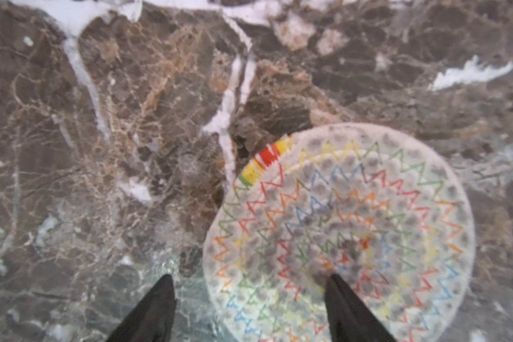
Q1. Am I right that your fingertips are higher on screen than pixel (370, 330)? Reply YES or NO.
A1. YES.

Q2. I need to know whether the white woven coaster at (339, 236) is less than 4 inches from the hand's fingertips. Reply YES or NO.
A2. YES.

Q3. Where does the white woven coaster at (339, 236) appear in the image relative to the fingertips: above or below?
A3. Above.

